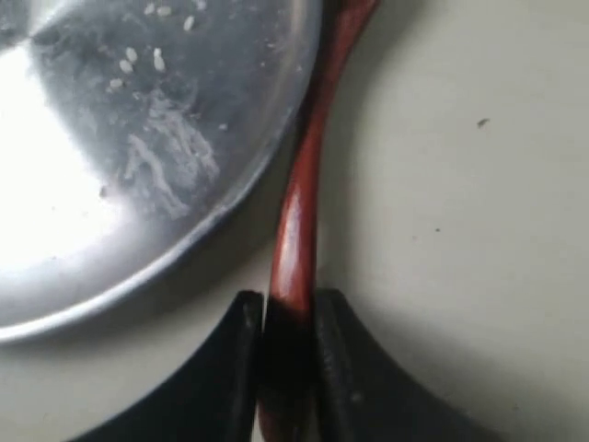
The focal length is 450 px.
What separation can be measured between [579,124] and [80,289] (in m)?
0.158

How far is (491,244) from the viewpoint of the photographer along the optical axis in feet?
0.441

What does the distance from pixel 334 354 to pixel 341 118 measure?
83 millimetres

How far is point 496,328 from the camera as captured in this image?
0.128m

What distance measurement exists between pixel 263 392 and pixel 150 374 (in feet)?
0.138

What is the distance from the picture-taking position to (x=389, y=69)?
15.1cm

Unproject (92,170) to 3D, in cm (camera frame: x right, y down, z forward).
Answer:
(-6.2, -1.0, 14.2)

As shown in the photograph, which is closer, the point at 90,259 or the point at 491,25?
the point at 90,259

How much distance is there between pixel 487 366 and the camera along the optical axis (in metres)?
0.126

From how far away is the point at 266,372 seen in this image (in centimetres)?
10.7

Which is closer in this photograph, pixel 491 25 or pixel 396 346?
pixel 396 346

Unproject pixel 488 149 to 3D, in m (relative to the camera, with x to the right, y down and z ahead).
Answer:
(0.061, -0.016, 0.142)

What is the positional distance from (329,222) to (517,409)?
2.80 inches

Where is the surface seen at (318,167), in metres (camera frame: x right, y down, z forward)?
(0.007, -0.010, 0.125)

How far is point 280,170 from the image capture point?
5.59 inches

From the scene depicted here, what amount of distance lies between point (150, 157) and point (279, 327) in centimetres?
6.9

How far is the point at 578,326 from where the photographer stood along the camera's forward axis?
12.8 centimetres

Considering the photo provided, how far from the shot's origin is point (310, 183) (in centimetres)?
12.1

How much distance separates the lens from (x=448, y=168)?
141 mm

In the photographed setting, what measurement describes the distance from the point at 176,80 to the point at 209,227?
0.052 meters
